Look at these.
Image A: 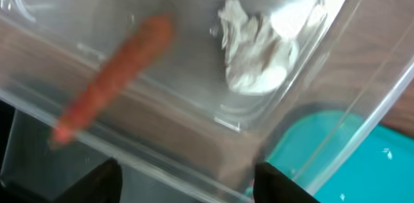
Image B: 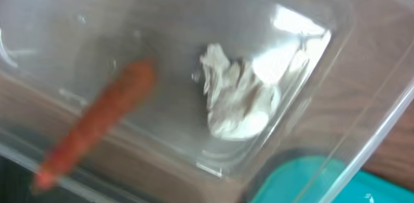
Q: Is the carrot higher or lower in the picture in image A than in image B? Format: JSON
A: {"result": "higher"}
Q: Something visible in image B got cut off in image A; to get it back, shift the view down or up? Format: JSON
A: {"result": "up"}
